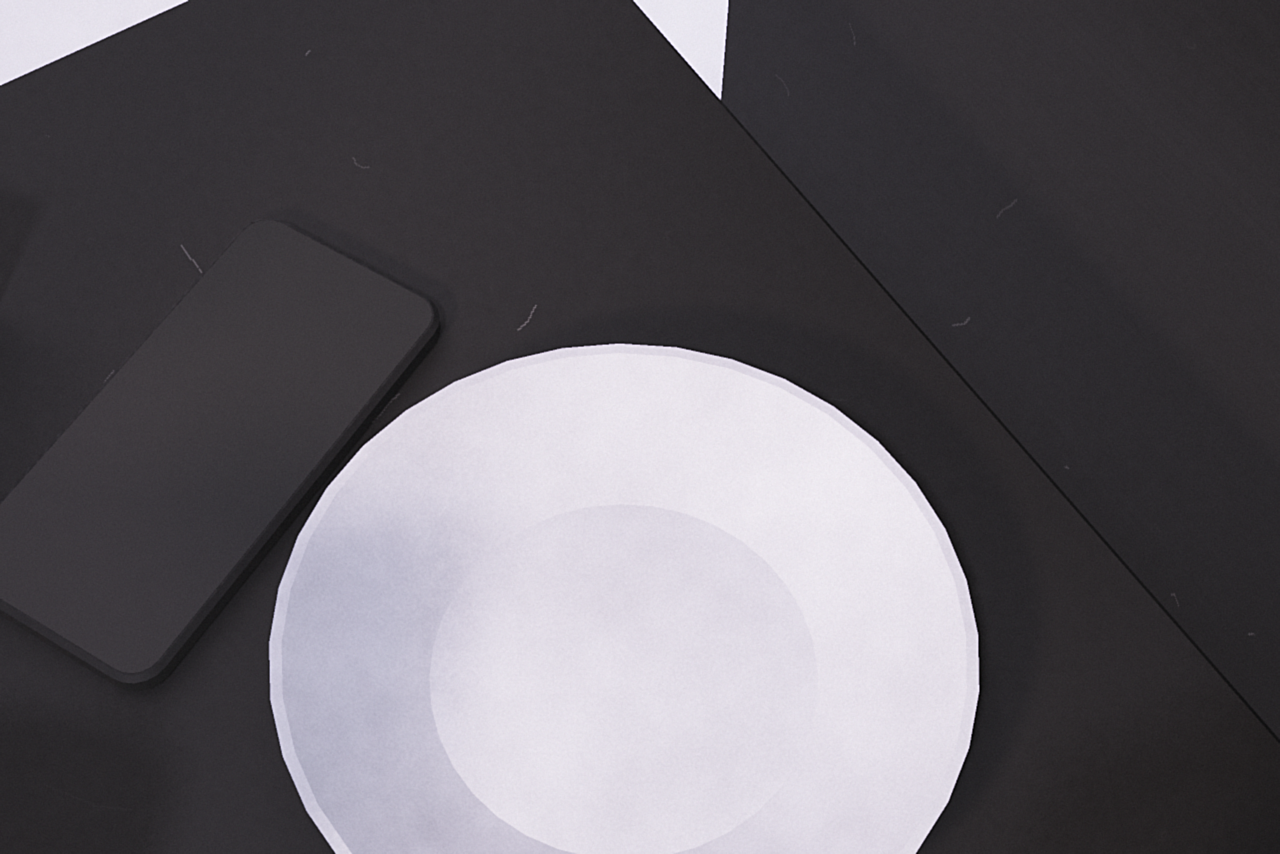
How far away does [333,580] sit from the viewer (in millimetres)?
553

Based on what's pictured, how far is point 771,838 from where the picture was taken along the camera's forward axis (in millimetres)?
530

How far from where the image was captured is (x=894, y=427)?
0.60 m

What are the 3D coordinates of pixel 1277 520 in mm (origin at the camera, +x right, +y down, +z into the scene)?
(210, 31, 709)

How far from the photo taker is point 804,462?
57.6 cm

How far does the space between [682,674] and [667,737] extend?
18 mm

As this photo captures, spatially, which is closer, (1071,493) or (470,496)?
(470,496)

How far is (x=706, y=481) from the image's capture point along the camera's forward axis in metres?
0.58

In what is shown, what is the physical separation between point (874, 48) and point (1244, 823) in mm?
350

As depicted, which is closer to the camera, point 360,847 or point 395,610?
point 360,847

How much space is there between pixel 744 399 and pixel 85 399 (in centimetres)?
18.5

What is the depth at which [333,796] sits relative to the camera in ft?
1.70

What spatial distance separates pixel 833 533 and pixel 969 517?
0.04 metres

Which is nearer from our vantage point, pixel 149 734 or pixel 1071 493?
pixel 149 734

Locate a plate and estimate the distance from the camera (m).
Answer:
[623, 623], 0.564 m

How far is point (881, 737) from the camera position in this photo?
0.54m

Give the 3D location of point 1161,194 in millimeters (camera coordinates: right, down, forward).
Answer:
(164, -73, 676)

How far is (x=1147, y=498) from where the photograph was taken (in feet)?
2.54
